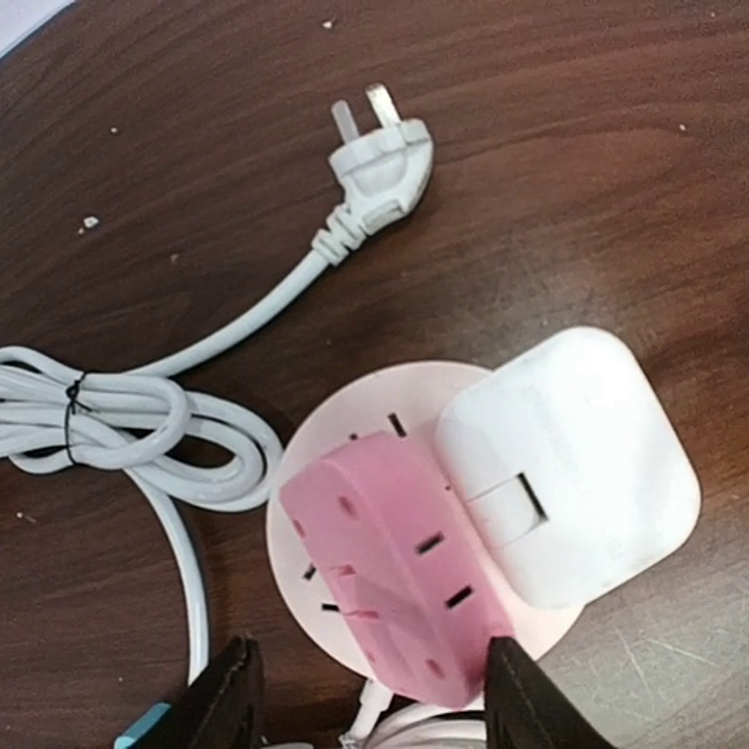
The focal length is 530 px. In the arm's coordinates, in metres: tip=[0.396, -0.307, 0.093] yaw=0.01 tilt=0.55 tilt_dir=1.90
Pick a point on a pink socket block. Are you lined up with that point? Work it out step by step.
Pink socket block: at (394, 570)
Where the gripper would land: (392, 622)
Offset right in the picture ≈ 0.001 m
Offset up in the picture ≈ 0.014 m
Picture right, in the arm's axes = (cos(yaw), sin(yaw)) = (cos(0.01), sin(0.01)) = (1.000, 0.010)
Picture up, in the arm's axes = (-sin(yaw), cos(yaw)) = (-0.010, 1.000)
Move = offset right × picture right + offset up × picture up = 0.001 × (1.000, 0.010) + 0.014 × (-0.010, 1.000) = (0.001, 0.014) m
Goal = tip + move = (0.396, -0.307) + (0.001, 0.014) = (0.397, -0.293) m
Distance to move = √(0.001² + 0.014²) = 0.014 m
Lined up (within 0.02 m)? 0.014 < 0.02, so yes
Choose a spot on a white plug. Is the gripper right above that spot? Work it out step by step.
White plug: at (386, 169)
Where the gripper would land: (392, 622)
Offset right in the picture ≈ -0.007 m
Offset up in the picture ≈ 0.130 m
Picture right, in the arm's axes = (cos(yaw), sin(yaw)) = (cos(0.01), sin(0.01)) = (1.000, 0.010)
Picture up, in the arm's axes = (-sin(yaw), cos(yaw)) = (-0.010, 1.000)
Move = offset right × picture right + offset up × picture up = -0.007 × (1.000, 0.010) + 0.130 × (-0.010, 1.000) = (-0.008, 0.130) m
Goal = tip + move = (0.396, -0.307) + (-0.008, 0.130) = (0.388, -0.177) m
Distance to move = √((-0.008)² + 0.130²) = 0.130 m
Lined up (within 0.02 m)? 0.130 ≥ 0.02, so no
